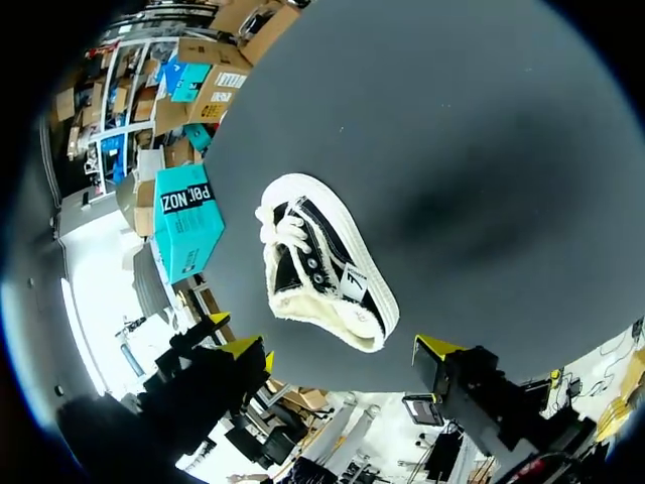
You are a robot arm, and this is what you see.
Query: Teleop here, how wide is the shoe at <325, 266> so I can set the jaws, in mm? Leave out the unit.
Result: 138
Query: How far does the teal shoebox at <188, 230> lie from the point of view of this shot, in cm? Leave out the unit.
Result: 39.7
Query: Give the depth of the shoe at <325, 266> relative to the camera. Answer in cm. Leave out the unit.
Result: 23.0
